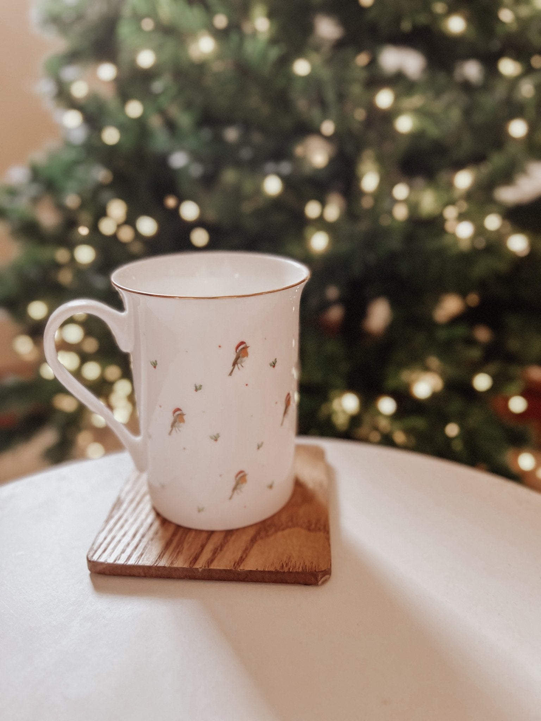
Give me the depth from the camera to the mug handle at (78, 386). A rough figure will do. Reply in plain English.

The depth is 33 centimeters.

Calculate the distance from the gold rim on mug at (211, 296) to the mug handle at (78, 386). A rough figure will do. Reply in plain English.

Straight line: 7 centimeters.

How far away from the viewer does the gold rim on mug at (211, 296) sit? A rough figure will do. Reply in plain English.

Looks like 32 centimeters.

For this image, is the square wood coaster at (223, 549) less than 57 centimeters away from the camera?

yes

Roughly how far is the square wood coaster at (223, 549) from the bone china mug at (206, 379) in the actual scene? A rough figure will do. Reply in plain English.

I get 7 centimeters.

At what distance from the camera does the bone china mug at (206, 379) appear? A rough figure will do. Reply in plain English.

Close to 32 centimeters.

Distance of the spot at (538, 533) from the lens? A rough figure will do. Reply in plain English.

About 34 centimeters from the camera.

